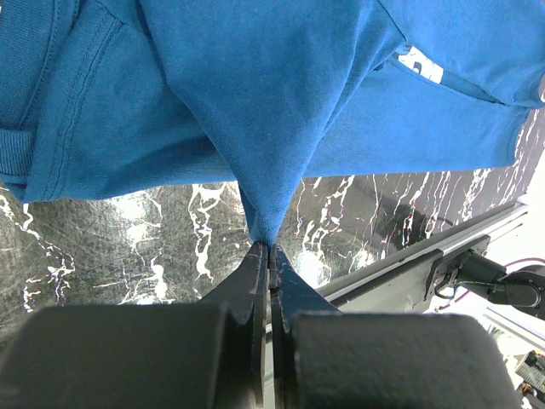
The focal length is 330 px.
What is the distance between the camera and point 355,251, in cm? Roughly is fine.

37 centimetres

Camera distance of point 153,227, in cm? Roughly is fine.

21 centimetres

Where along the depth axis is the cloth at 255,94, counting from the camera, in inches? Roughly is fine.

7 inches

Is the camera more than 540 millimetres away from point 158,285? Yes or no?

no

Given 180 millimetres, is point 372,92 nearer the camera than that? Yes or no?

no

